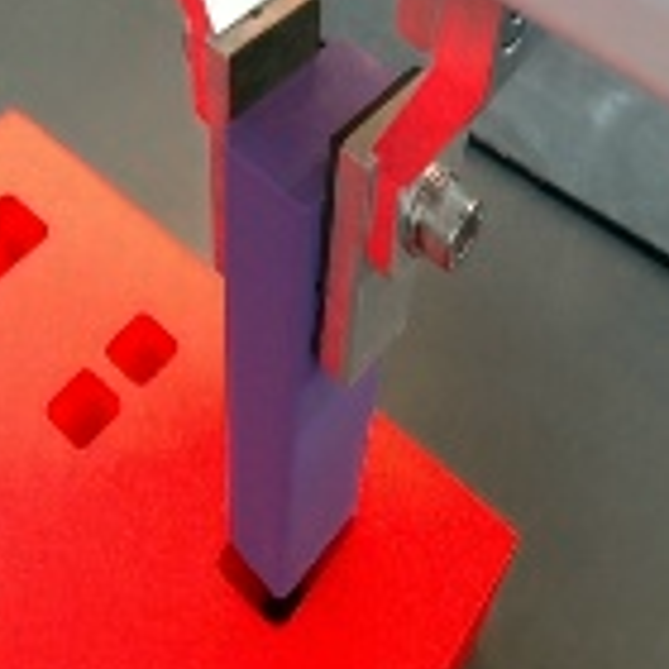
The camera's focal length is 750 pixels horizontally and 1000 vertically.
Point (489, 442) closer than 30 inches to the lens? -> Yes
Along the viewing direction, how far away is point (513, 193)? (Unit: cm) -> Approximately 37.2 centimeters
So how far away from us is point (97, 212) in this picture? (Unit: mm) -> Approximately 266 millimeters
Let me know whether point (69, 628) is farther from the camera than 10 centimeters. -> Yes
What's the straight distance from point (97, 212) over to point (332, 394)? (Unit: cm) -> Approximately 13.9 centimeters
